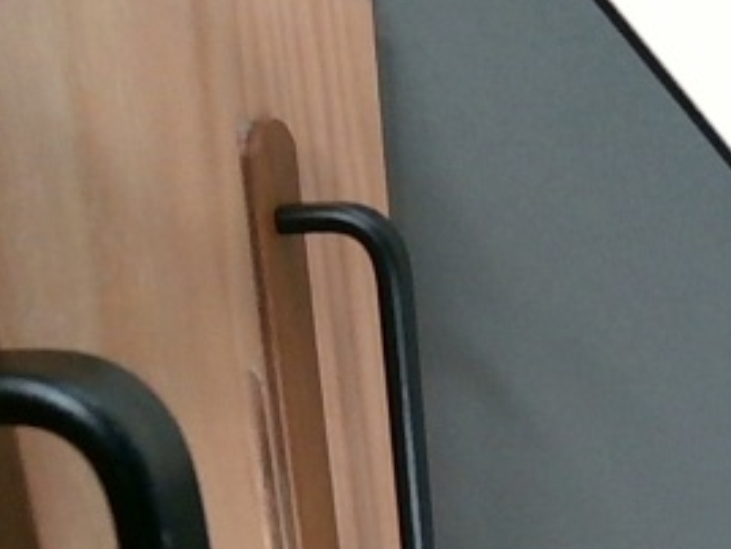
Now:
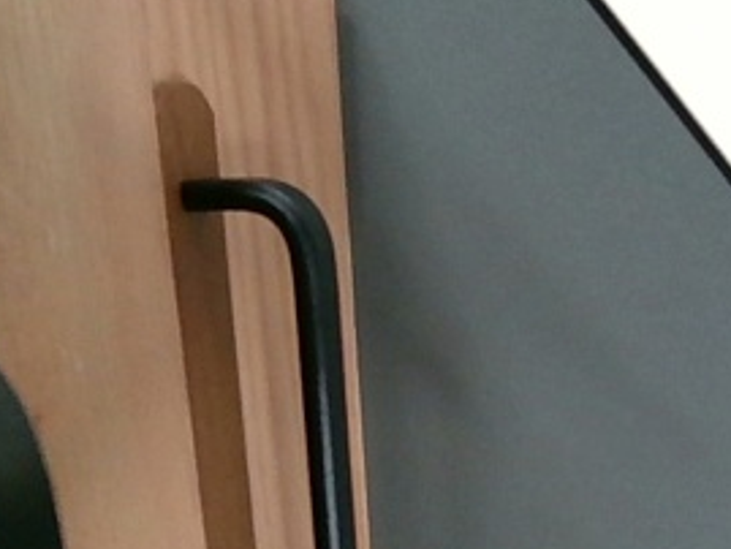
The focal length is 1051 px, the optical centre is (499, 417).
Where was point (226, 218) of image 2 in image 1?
[308, 239]
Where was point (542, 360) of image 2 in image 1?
[573, 351]
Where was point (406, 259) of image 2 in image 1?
[445, 261]
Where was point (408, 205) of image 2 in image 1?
[446, 211]
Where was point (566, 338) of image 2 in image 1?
[595, 330]
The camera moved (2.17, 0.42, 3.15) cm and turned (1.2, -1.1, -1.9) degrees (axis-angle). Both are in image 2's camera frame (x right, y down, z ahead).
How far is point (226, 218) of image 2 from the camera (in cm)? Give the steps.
Match in image 1: (308, 239)
Lens distortion: small
Corrected for the turn = (308, 239) rotated by (-1.2, 1.1, 1.9) degrees = (335, 256)
Shift in x = 335 - 226 = 109 px
Pixels from centre = 335 - 499 = -164 px
Depth = (focal length * move right - pixels from centre * move ahead) / shift = (1051 * 2.17 - (-164) * 3.15) / 109 = (2280.67 - (-516.6)) / 109 = 2797.27 / 109 = 25.7 cm
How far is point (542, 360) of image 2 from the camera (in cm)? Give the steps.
Match in image 1: (573, 351)
Lens distortion: small
Corrected for the turn = (573, 351) rotated by (-1.2, 1.1, 1.9) degrees = (595, 376)
Shift in x = 595 - 542 = 53 px
Pixels from centre = 595 - 499 = 96 px
Depth = (focal length * move right - pixels from centre * move ahead) / shift = (1051 * 2.17 - 96 * 3.15) / 53 = (2280.67 - 302.4) / 53 = 1978.27 / 53 = 37.3 cm
